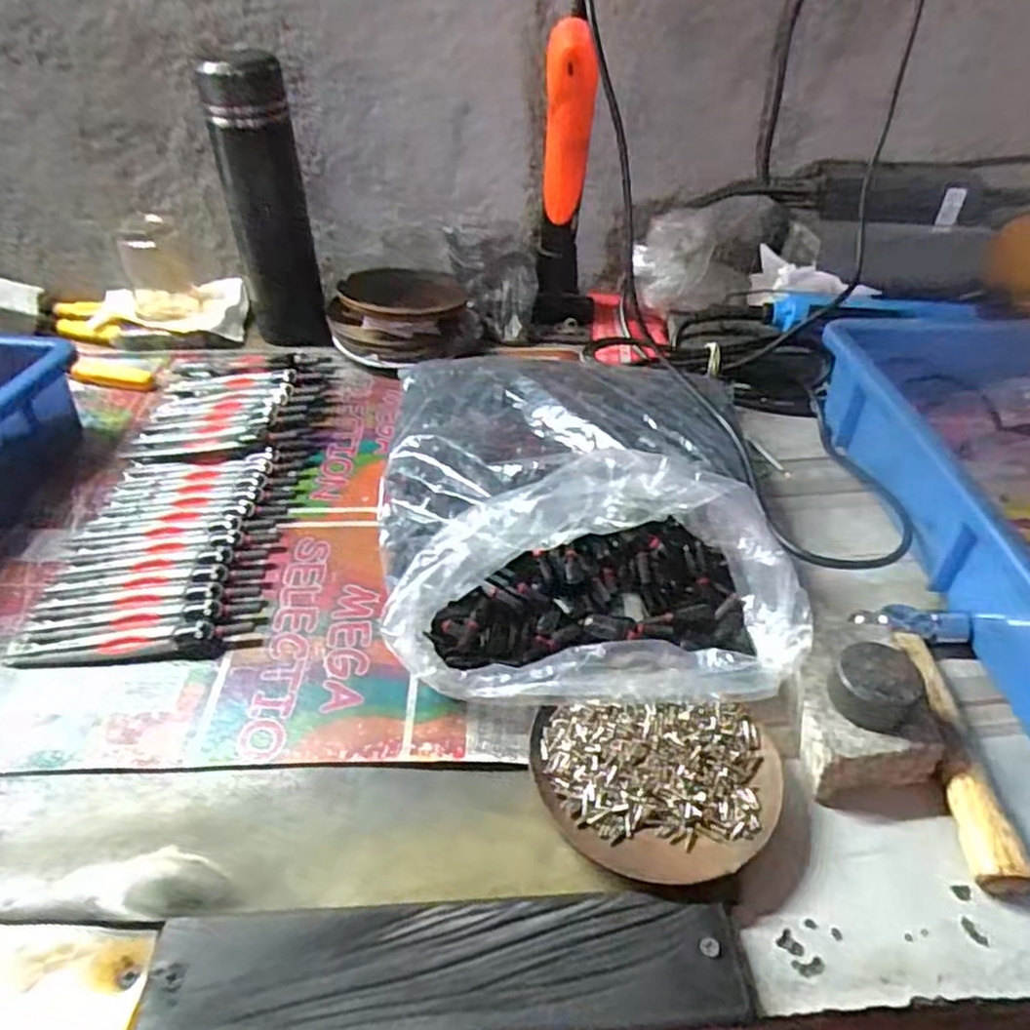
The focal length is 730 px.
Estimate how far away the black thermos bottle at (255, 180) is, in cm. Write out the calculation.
Edge pixels: (232, 50), (292, 347)
Physical size ≈ 25.5 cm
Size in pixels = √((292 - 232)² + (347 - 50)²) = 303 px
Distance from the camera = focal length × physical size / size in pixels = 730 × 25.5 / 303 = 61.4 cm
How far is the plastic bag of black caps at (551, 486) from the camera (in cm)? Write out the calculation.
Edge pixels: (381, 622), (813, 622)
Physical size ≈ 26.8 cm
Size in pixels = 813 - 381 = 432 px
Distance from the camera = focal length × physical size / size in pixels = 730 × 26.8 / 432 = 45.3 cm
